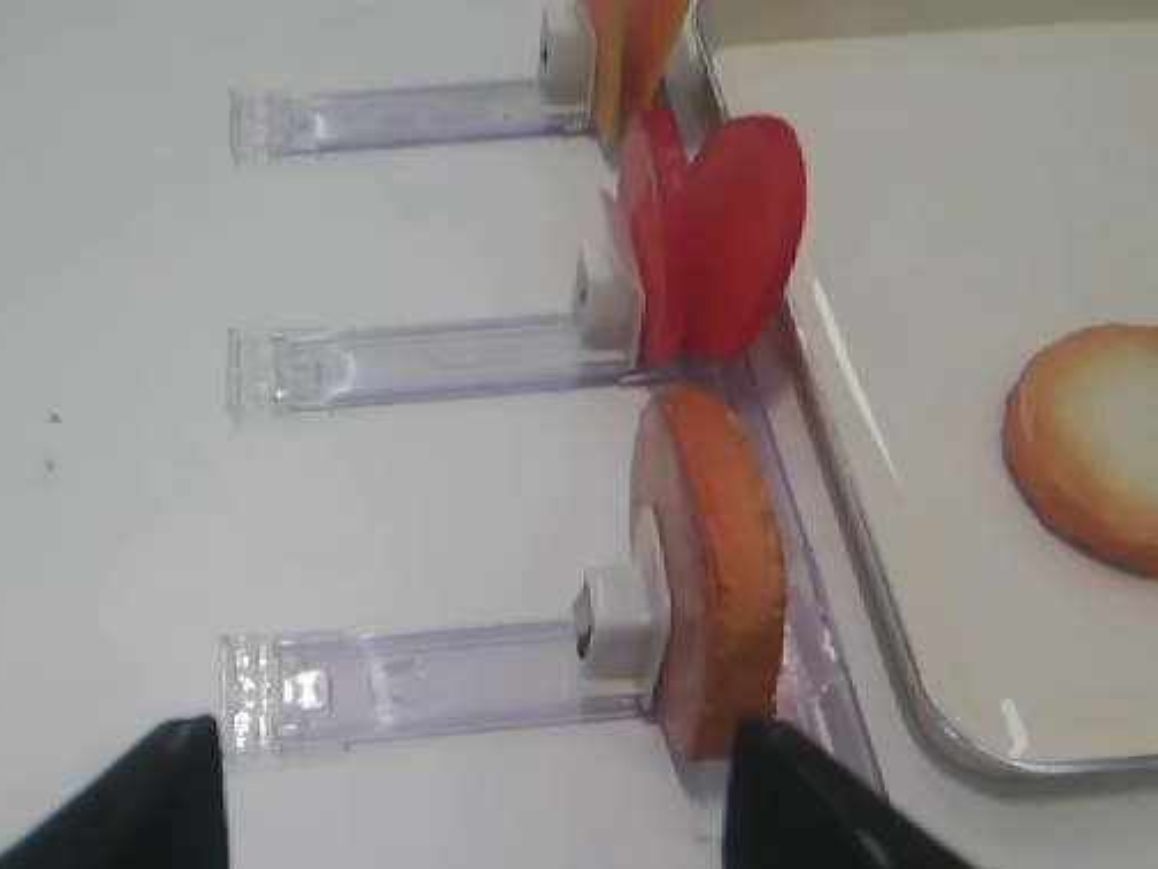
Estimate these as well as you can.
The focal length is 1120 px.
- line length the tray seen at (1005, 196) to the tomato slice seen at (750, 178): 16.0 centimetres
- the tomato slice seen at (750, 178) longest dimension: 7.8 centimetres
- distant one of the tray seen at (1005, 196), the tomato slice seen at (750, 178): The tray
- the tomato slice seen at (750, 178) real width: 3.6 centimetres
